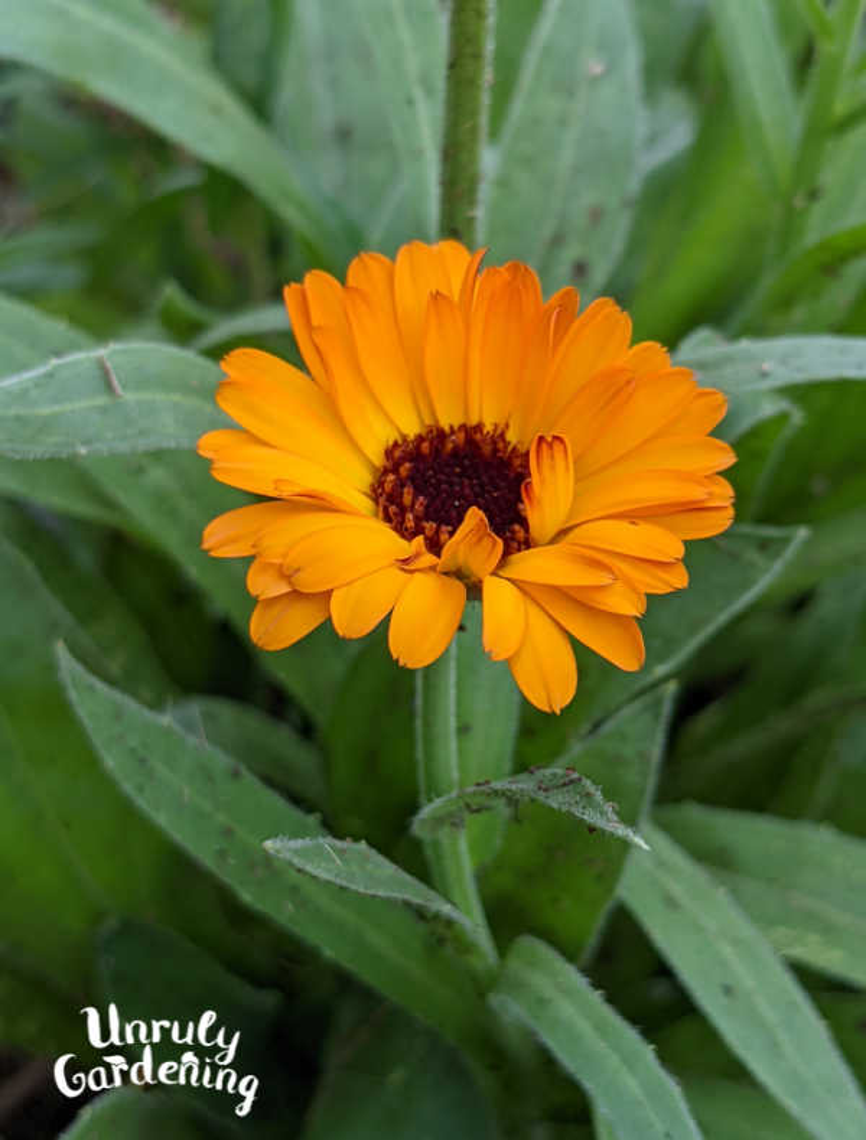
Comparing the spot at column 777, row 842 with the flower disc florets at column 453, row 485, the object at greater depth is the spot at column 777, row 842.
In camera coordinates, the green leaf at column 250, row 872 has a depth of 21.1 centimetres.
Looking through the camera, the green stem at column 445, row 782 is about 19.8 centimetres away.
